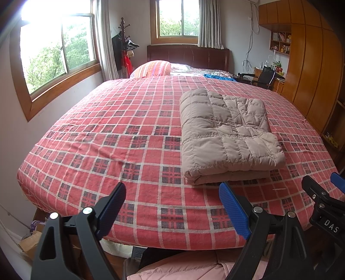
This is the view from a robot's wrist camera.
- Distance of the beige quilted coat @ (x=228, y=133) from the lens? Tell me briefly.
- Somewhere near 0.8 feet.
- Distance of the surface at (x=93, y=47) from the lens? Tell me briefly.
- Somewhere near 4.6 feet.
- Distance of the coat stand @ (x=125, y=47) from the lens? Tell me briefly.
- Somewhere near 5.8 feet.
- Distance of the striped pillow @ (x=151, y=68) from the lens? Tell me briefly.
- Somewhere near 4.8 feet.
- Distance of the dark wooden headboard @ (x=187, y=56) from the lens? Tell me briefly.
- Somewhere near 7.6 feet.
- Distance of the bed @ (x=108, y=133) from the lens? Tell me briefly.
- Somewhere near 1.3 feet.
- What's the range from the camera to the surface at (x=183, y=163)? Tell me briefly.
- Somewhere near 0.8 feet.
